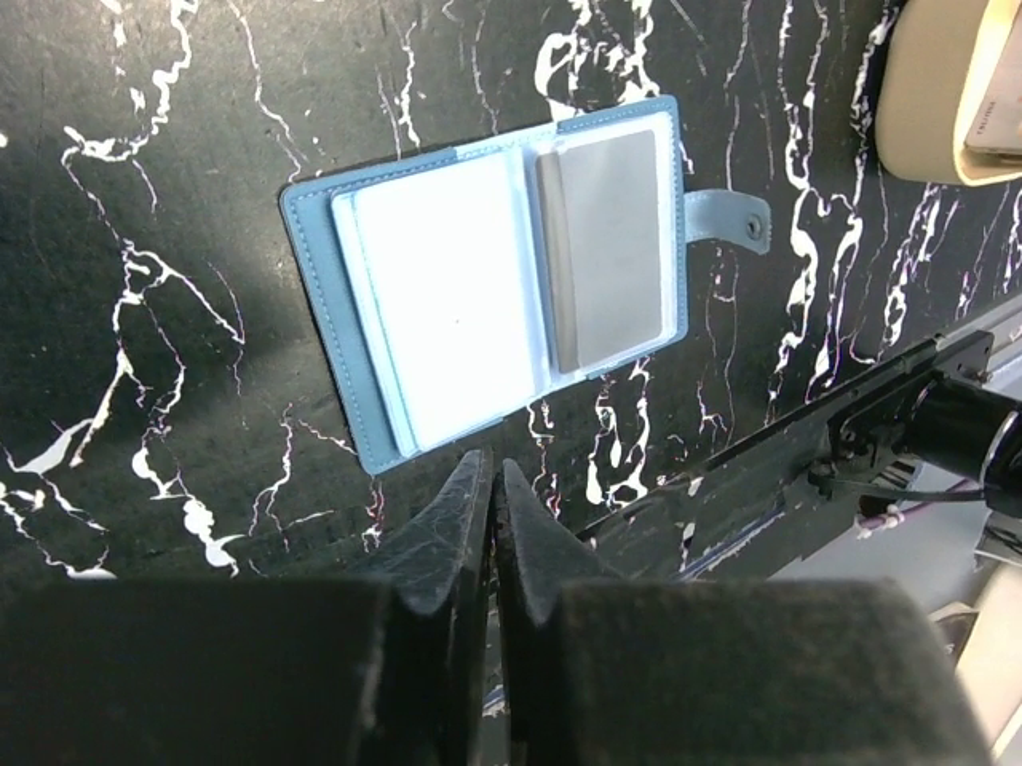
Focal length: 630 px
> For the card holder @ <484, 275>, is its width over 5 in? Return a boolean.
false
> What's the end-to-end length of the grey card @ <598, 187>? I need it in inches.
3.3 in
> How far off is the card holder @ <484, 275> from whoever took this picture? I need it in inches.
8.5 in
